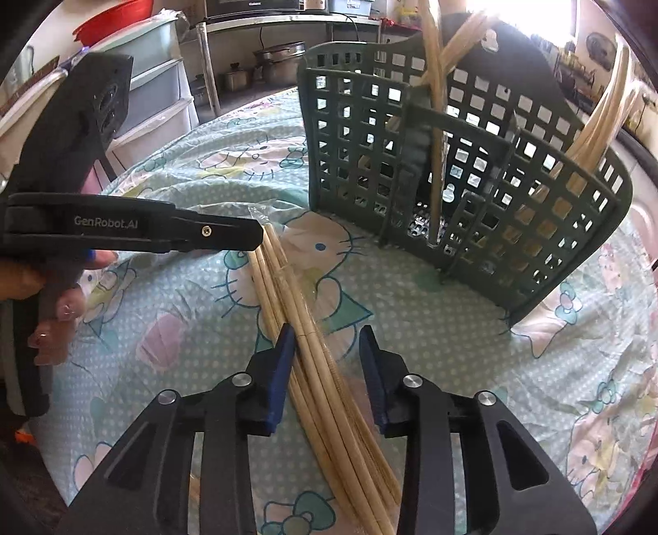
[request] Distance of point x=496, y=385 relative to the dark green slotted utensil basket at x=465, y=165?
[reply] About 14.3 cm
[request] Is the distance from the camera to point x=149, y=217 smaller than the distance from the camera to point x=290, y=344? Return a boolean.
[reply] True
